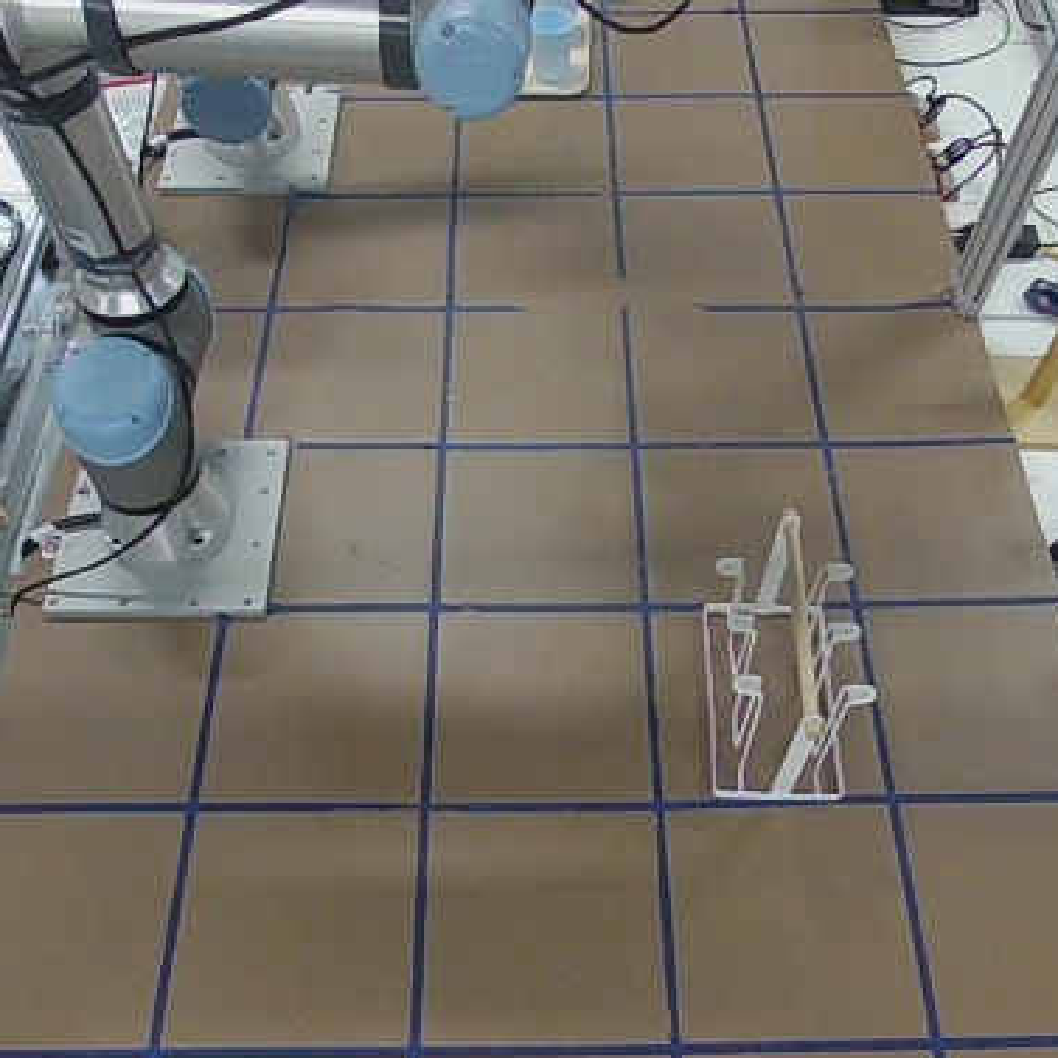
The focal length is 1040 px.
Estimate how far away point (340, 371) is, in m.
1.357
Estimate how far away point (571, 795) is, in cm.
106.7
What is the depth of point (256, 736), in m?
1.103
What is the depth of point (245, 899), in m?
1.017
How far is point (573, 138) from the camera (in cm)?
161.2
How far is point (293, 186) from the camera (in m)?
1.532
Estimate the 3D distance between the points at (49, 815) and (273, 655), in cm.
27.9
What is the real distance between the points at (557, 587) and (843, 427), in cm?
43.4
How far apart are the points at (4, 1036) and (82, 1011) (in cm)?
7.3
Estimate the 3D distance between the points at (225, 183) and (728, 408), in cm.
83.3
